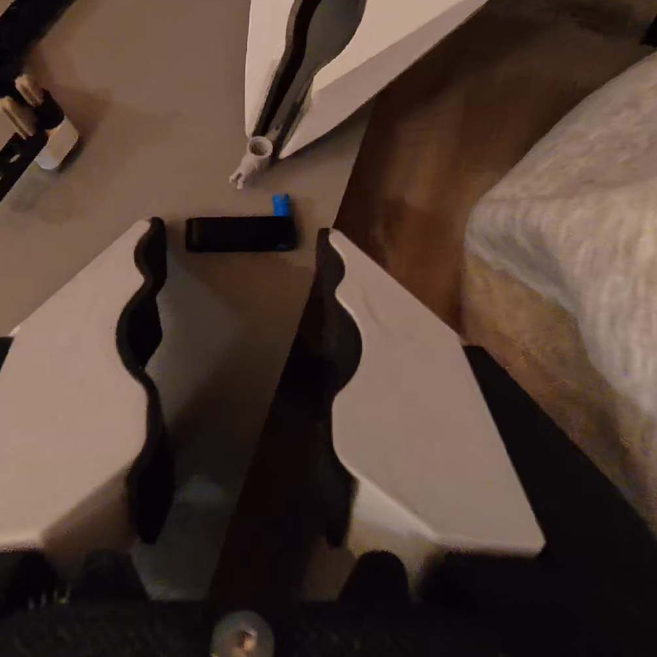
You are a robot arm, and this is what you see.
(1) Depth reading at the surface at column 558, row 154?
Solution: 16.8 centimetres.
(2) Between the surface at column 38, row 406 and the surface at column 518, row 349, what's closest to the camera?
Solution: The surface at column 38, row 406.
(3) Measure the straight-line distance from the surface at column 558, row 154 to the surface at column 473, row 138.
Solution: 2.9 centimetres.
